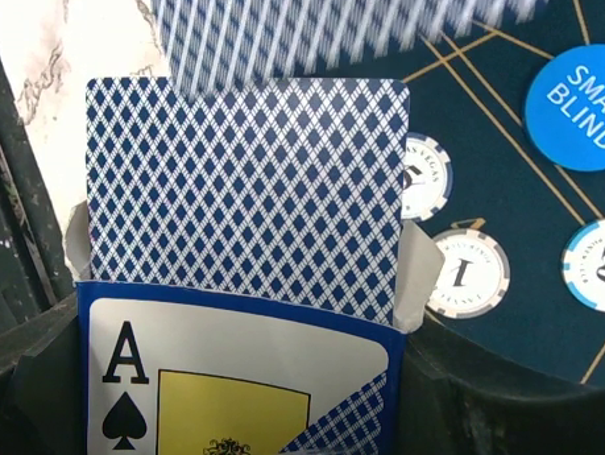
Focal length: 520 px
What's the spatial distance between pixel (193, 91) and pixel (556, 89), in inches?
Close to 7.0 inches.

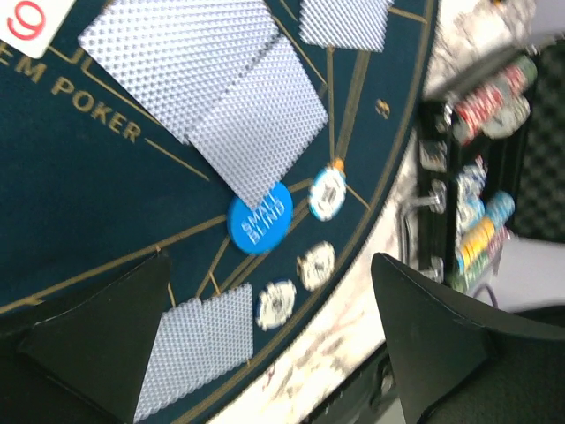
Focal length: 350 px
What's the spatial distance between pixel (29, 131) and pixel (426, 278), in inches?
Close to 6.2 inches.

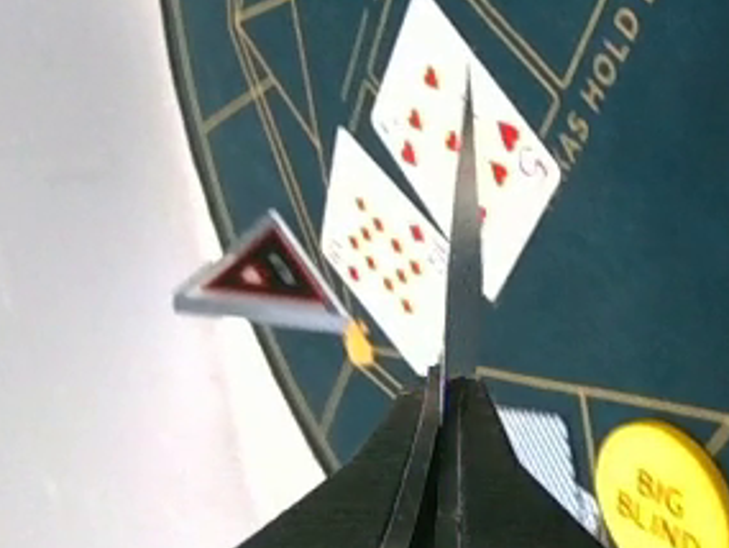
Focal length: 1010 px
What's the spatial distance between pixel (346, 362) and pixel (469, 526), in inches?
Close to 13.9 inches.

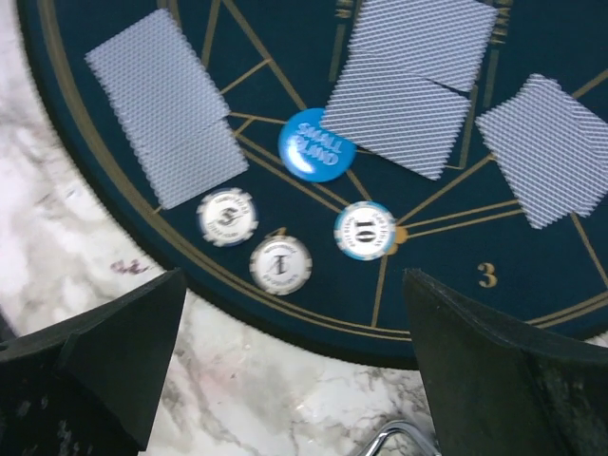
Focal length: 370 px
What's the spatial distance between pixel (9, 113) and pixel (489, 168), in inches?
Close to 13.3 inches.

